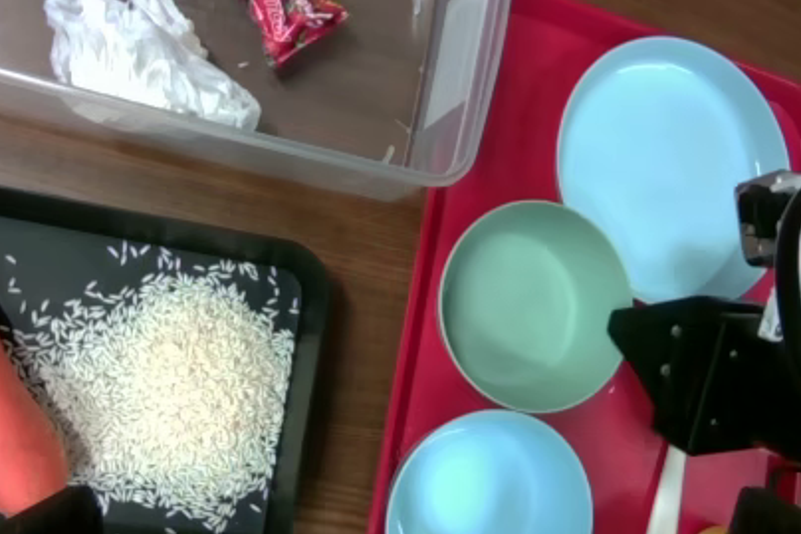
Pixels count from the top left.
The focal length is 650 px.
Input: Is the gripper's horizontal pixel coordinate smaller or larger than the carrot's, when x is measured from the right edge of the camera image?
Output: smaller
Input: Bucketing x into two bins where bin 0 is the left half, which does the carrot fall in, column 1 or column 0?
Output: column 0
